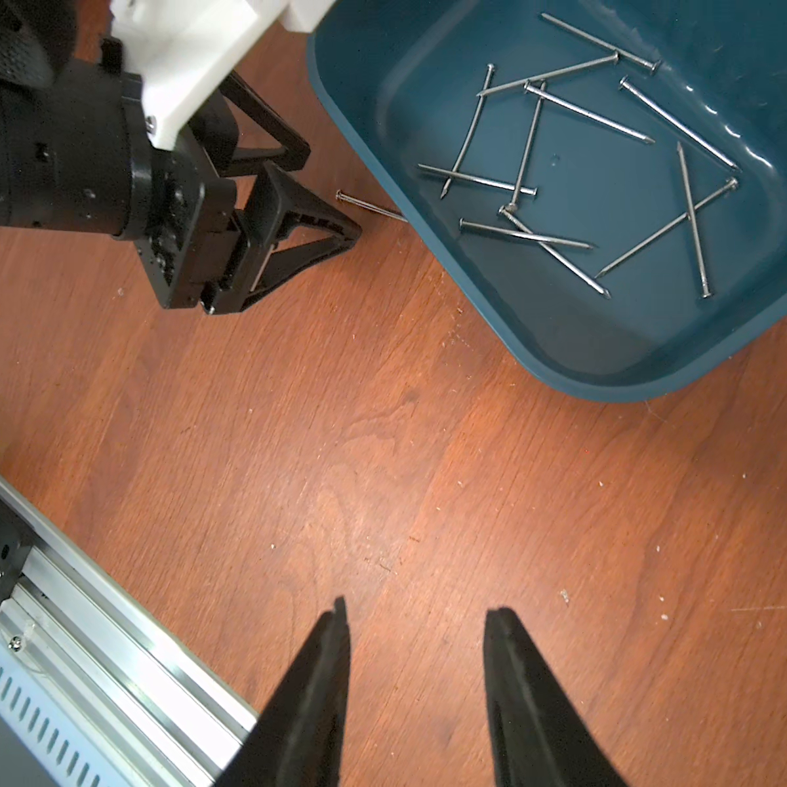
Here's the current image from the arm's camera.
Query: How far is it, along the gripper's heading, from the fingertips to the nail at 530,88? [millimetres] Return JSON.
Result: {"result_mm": 226}
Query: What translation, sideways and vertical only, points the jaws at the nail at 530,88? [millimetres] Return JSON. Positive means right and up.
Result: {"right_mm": 58, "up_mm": 117}
